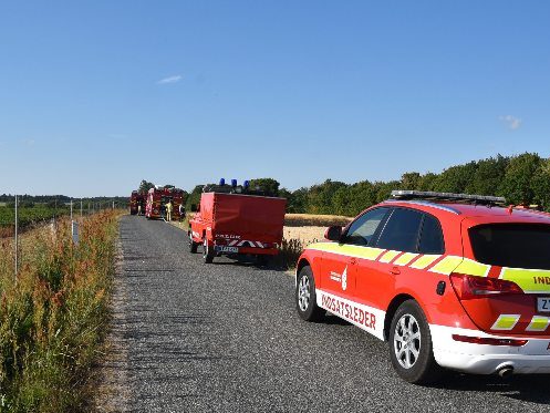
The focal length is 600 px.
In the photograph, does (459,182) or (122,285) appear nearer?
(122,285)

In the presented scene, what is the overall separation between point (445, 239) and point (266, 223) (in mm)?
10255

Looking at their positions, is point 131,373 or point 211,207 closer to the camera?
point 131,373

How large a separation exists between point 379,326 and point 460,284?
144cm

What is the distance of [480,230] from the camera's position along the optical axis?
17.6 feet

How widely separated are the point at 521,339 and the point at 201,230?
12616 mm

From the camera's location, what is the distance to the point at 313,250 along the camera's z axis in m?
8.44

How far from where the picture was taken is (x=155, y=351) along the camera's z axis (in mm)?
6542

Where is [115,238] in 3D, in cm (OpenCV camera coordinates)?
(-672, 136, 2491)

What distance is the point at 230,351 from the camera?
21.8 feet

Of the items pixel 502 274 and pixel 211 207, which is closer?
pixel 502 274

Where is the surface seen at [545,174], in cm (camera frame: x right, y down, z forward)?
(2460, -288, 5587)

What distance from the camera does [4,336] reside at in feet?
19.3

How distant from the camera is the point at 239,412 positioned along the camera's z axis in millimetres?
4671

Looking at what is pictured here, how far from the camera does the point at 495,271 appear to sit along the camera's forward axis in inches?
198

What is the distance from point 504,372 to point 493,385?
0.90 metres

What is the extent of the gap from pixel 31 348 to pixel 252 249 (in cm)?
965

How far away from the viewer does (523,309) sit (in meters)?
4.98

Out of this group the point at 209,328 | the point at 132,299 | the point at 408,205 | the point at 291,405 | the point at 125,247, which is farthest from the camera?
the point at 125,247

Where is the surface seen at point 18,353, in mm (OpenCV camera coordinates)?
(-2683, 1538, 6082)

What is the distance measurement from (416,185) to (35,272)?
72638mm

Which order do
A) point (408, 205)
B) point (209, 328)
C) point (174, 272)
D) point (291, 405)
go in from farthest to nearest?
point (174, 272) → point (209, 328) → point (408, 205) → point (291, 405)

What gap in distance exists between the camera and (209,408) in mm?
4758
